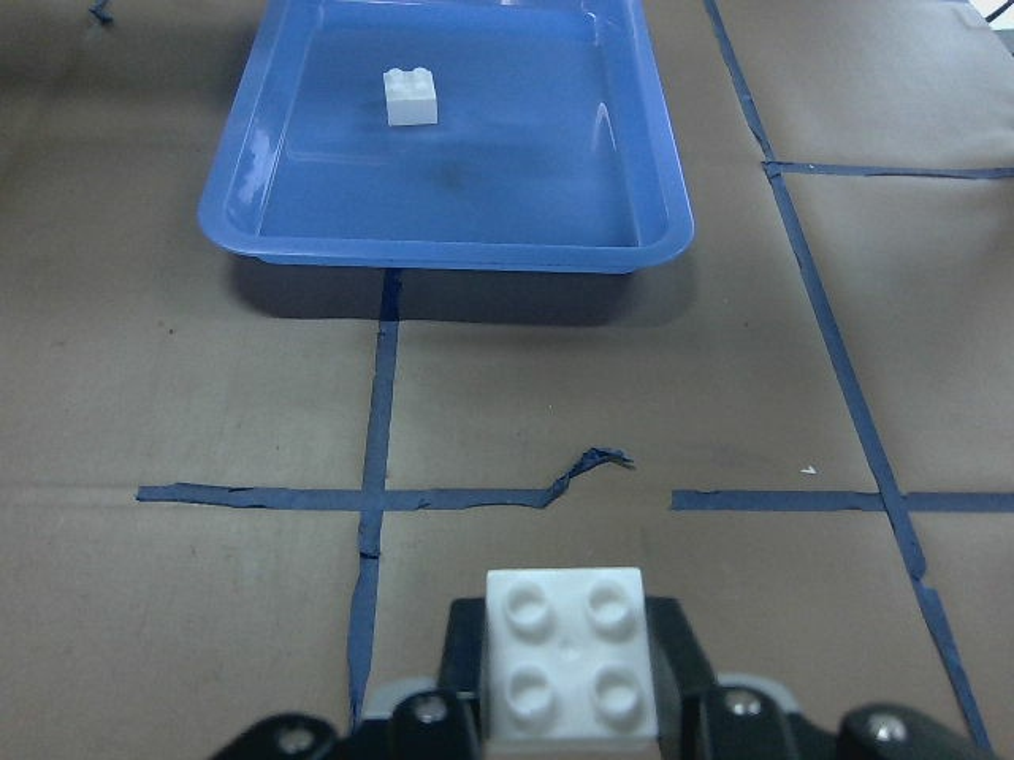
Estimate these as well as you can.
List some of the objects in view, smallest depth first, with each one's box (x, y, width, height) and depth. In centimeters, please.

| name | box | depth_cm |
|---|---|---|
| blue tape | [345, 510, 38, 215] | 29.4 |
| blue tape | [913, 580, 79, 169] | 31.5 |
| blue tape | [136, 483, 227, 28] | 32.6 |
| blue tape | [385, 446, 249, 65] | 32.9 |
| blue tape | [672, 491, 210, 20] | 33.7 |
| blue tape | [905, 492, 109, 21] | 34.5 |
| blue tape | [363, 269, 38, 223] | 36.2 |
| blue tape | [764, 160, 250, 20] | 48.4 |
| blue plastic tray | [200, 0, 492, 272] | 48.4 |
| blue tape | [703, 0, 72, 160] | 52.3 |

